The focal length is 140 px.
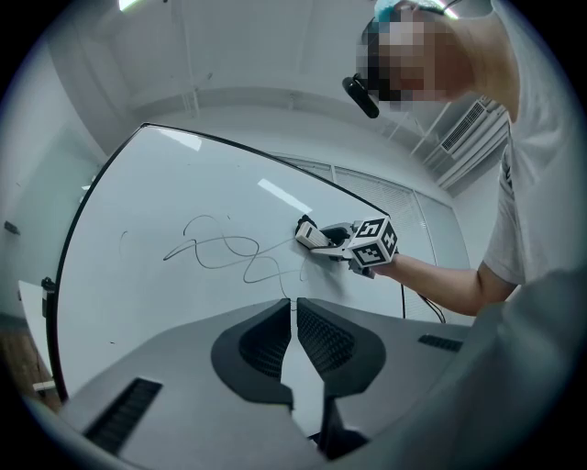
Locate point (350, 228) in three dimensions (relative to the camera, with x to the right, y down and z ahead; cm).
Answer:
(14.7, -1.3, 33.9)

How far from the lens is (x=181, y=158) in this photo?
289 mm

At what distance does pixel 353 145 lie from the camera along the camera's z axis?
56.80 inches

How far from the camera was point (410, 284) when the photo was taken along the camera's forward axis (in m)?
0.241

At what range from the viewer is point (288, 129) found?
1353 mm

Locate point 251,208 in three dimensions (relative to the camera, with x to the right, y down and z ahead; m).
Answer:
(-0.105, -0.062, 0.341)

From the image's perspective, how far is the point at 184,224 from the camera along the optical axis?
0.834 feet

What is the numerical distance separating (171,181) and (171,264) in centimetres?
20.3

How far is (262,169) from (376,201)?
118.7cm

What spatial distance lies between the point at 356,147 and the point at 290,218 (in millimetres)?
1650

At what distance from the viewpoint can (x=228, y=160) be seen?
0.356 m

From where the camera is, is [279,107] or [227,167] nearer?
[227,167]

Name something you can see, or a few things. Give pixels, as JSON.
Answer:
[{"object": "slatted vent", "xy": [463, 127]}]

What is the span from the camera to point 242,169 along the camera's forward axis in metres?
0.367

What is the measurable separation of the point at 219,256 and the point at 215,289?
68 mm

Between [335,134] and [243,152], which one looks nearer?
[243,152]

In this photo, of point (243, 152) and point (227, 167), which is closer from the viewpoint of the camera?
point (227, 167)

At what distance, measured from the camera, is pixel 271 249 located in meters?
0.330
